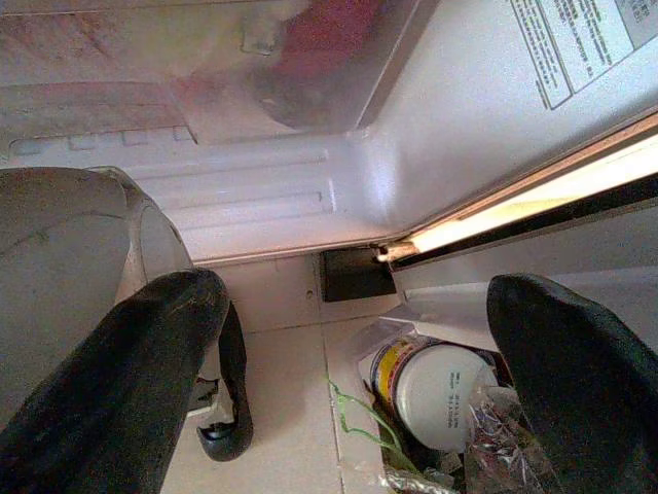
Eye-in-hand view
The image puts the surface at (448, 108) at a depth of 30 cm.
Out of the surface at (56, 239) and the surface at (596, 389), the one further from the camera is the surface at (56, 239).
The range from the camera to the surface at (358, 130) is 46 cm.
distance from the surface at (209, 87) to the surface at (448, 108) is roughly 20 cm
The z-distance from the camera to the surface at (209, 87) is 35 cm.
